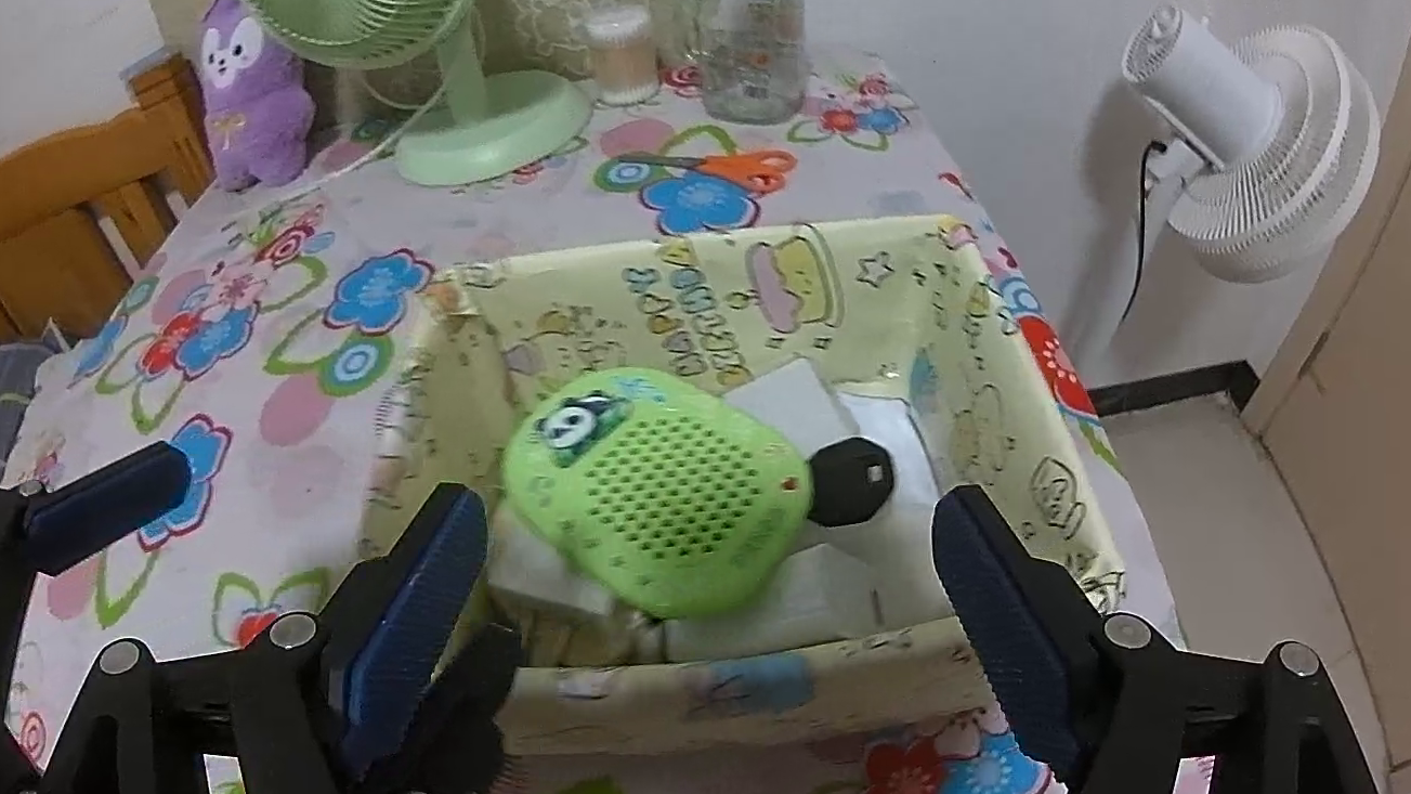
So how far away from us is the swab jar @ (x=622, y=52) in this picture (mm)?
approximately 518 mm
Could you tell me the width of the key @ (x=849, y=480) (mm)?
approximately 26 mm
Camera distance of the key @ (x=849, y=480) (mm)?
approximately 194 mm
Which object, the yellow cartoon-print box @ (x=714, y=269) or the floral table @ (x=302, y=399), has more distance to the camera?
the floral table
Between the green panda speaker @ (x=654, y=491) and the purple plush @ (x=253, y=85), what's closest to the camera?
the green panda speaker
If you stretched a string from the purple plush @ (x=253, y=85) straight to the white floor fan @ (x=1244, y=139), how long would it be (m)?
approximately 0.915 m
